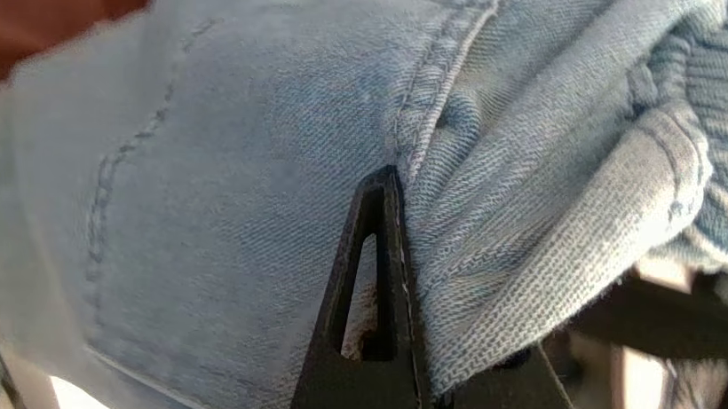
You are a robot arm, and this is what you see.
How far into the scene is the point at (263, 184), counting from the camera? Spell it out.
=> sixteen centimetres
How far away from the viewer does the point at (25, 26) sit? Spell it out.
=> forty centimetres
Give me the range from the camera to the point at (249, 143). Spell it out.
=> seventeen centimetres
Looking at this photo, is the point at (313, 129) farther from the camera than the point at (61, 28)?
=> nope
